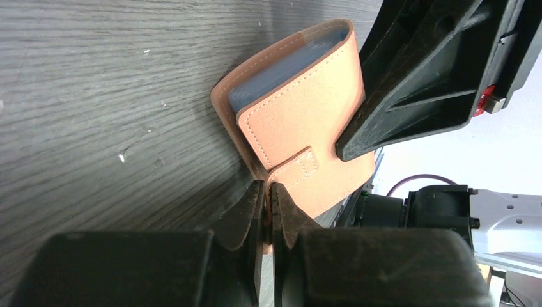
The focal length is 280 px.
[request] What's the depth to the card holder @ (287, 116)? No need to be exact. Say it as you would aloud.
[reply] thirteen centimetres
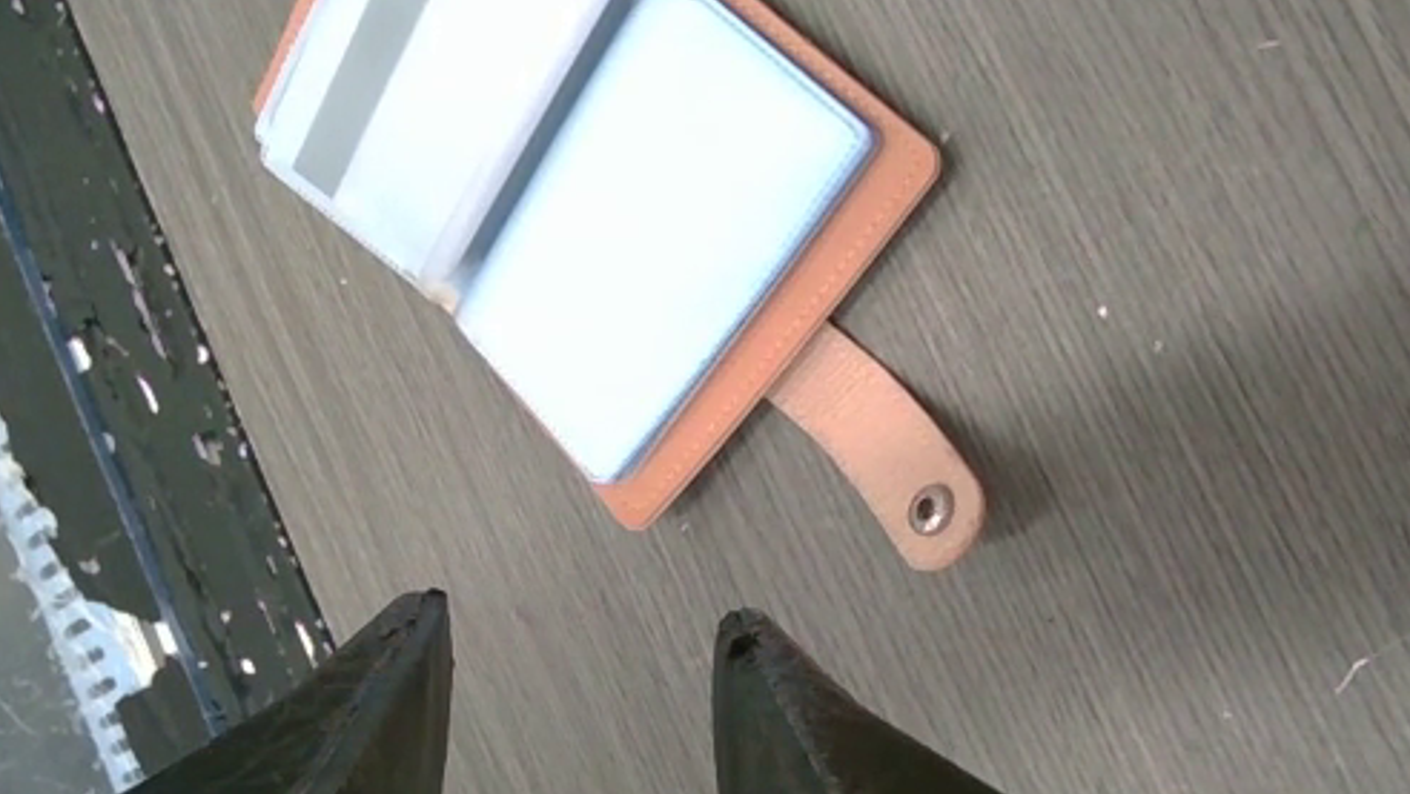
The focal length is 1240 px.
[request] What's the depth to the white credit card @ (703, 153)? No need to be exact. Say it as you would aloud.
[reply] twenty-five centimetres
